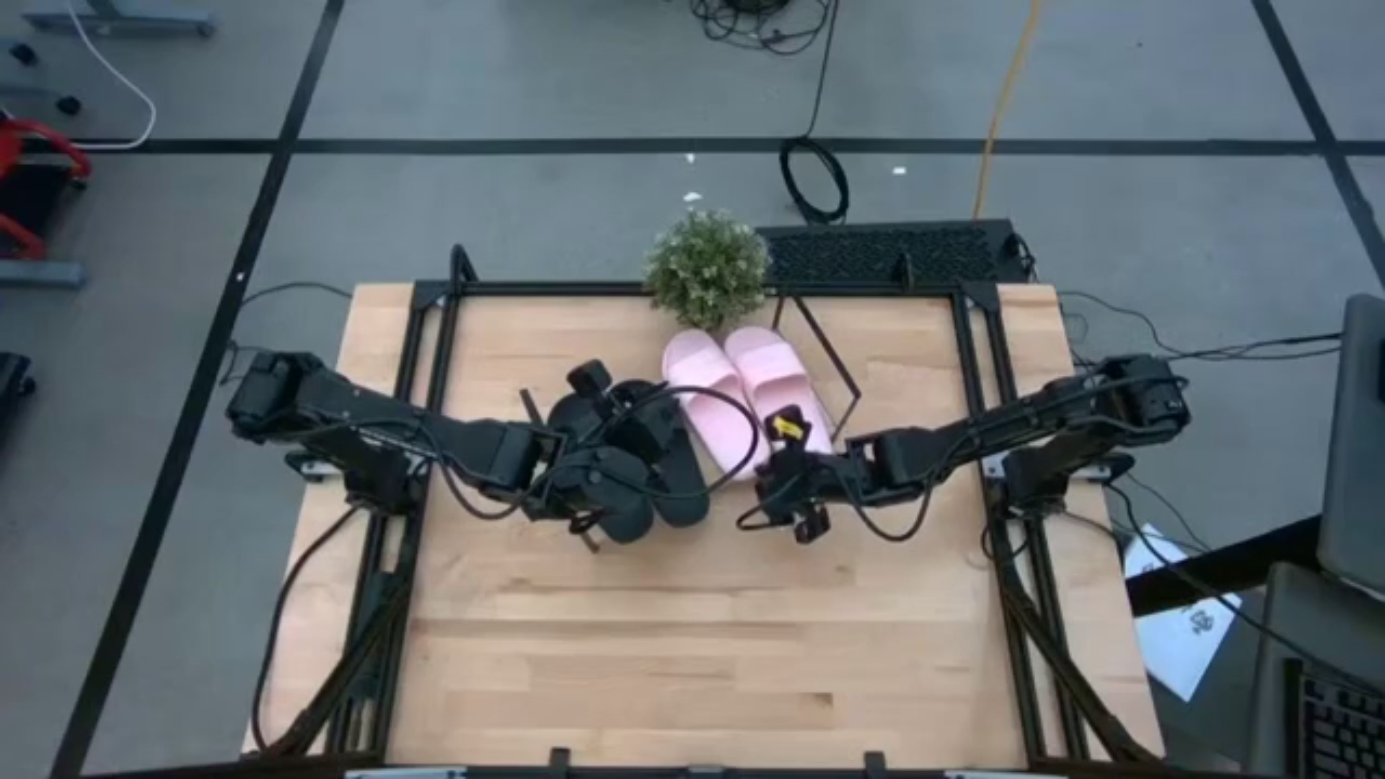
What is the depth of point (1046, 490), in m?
0.879
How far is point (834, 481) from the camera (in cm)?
77.4
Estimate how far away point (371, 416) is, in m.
0.650
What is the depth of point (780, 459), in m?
0.899
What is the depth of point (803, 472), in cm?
77.5
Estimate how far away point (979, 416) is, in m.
0.724
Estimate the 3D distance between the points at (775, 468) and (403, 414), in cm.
47.2
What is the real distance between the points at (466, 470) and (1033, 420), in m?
0.558
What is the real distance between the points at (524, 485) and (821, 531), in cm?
42.8
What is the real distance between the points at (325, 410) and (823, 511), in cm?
60.7
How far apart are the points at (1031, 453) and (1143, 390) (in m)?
0.232
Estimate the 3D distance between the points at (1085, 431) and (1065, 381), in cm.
5.5
